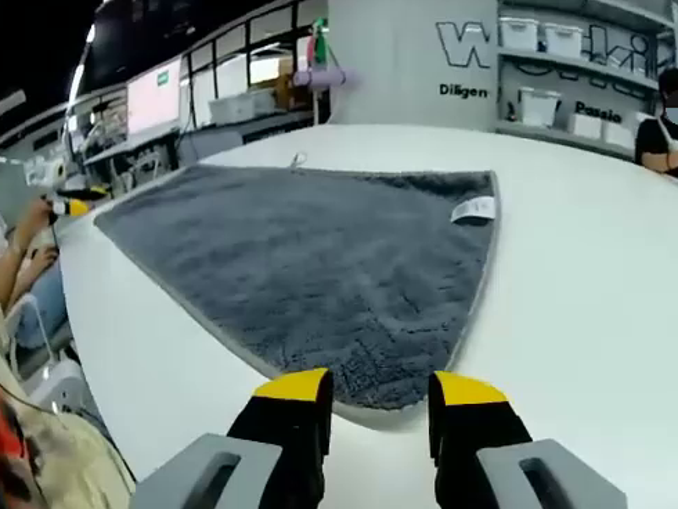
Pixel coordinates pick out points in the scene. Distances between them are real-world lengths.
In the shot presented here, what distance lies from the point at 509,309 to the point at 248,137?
8.208 ft

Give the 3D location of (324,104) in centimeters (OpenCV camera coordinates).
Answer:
(-18.3, -153.8, 273.9)

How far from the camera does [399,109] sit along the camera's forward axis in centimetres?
256.3

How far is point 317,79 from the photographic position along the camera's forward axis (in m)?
2.170

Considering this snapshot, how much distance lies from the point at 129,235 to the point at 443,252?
445 mm

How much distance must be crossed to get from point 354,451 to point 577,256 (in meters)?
0.277

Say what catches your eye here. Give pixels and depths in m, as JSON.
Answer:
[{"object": "white label", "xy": [471, 209], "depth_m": 0.313}, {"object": "towel", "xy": [300, 269], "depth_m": 0.265}]

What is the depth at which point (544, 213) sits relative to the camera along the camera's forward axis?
0.317 meters

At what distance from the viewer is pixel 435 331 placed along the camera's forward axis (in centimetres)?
18.1

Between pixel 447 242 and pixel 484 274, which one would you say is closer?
pixel 484 274

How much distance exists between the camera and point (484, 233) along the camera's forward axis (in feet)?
0.909

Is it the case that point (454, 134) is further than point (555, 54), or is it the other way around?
point (555, 54)

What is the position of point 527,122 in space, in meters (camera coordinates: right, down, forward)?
(1.380, -0.984, 1.680)

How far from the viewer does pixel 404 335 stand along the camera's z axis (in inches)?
7.15

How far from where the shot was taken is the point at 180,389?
0.159 metres

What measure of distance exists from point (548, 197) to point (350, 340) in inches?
15.48

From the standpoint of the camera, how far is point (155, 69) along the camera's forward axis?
0.744 m

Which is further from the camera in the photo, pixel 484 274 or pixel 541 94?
pixel 541 94
